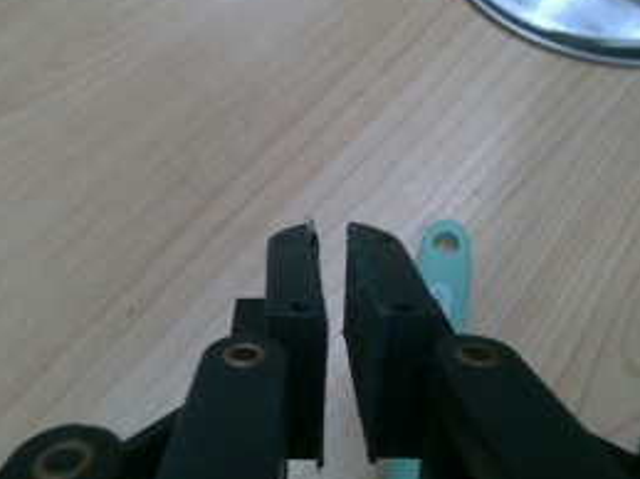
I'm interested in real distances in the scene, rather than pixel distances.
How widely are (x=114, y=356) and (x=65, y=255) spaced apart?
0.142 feet

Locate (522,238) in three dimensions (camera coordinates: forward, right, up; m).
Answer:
(0.175, 0.063, 0.000)

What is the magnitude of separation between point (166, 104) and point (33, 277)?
82 mm

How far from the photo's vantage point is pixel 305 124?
19.7 centimetres

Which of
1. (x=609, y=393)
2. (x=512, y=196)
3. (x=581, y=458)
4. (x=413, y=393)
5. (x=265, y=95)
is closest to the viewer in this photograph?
(x=581, y=458)

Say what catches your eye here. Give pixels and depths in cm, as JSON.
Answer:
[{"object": "teal handle", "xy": [443, 245], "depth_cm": 17.5}]

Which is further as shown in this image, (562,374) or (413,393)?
(562,374)

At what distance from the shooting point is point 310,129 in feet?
0.64

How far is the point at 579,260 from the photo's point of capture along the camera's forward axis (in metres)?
0.17

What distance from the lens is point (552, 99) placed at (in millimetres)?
193

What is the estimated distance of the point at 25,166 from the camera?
20.0cm

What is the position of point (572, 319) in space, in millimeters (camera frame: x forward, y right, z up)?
(164, 74, -24)

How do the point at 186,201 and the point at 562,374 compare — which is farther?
the point at 186,201

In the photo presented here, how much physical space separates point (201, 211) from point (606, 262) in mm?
131

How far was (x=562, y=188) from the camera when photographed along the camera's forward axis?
18.0cm

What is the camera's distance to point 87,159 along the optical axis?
0.20 m

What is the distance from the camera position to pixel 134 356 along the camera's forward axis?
0.17 metres

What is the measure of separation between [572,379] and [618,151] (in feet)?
0.26
